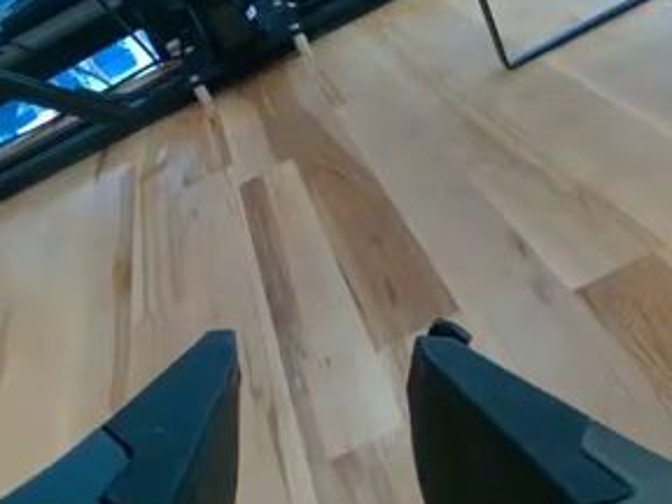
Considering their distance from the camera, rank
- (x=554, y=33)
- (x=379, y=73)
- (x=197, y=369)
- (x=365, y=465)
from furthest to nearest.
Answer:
1. (x=379, y=73)
2. (x=554, y=33)
3. (x=365, y=465)
4. (x=197, y=369)

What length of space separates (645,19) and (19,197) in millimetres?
564

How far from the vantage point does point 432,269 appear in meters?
0.39

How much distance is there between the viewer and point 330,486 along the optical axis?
0.31 meters

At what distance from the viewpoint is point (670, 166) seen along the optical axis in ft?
1.25

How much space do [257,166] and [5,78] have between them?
0.31 meters

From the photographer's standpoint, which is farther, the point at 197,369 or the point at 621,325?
the point at 621,325

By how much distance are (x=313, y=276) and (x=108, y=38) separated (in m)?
0.45

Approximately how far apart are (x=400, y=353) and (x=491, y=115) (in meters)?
0.20

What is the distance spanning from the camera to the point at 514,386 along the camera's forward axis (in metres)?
0.09

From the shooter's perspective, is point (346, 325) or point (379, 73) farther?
point (379, 73)

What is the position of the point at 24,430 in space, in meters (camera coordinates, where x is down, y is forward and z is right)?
(0.101, 0.413, -0.176)

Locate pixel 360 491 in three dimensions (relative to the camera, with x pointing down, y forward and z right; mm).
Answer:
(93, 299, 9)

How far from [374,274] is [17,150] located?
1.756 feet

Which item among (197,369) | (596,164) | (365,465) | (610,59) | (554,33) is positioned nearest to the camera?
(197,369)

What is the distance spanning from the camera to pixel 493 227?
394mm

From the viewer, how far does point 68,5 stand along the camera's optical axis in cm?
73.3

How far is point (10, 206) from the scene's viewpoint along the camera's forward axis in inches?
27.93

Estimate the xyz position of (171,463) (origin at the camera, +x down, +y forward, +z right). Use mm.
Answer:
(18, 66, -15)

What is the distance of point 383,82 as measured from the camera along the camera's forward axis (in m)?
0.58

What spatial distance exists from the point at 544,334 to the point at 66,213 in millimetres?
453

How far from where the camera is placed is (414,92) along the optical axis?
0.55 metres
